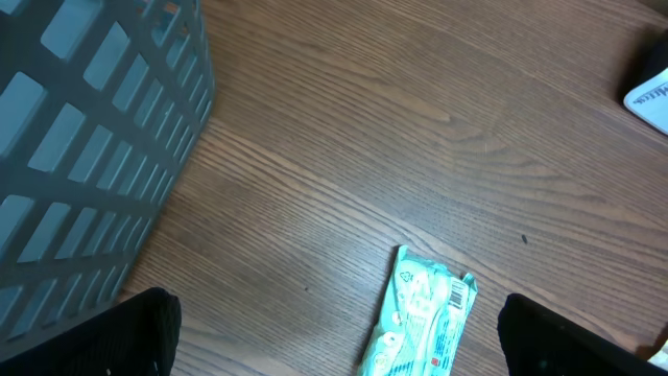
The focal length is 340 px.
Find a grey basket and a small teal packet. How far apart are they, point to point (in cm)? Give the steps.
Grey basket: pixel (108, 85), depth ≈ 14.2 cm
Small teal packet: pixel (428, 303), depth ≈ 29.2 cm
Offset in the image plane ≈ 22.6 cm
Depth offset = 29.2 − 14.2 = 15.0 cm
Straight-line distance = √(offset in the image plane² + depth offset²) = √(22.6² + 15.0²) = 27.1 cm
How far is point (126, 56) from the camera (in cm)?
14.5
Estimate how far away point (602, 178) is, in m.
0.361
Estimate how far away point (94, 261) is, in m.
0.200
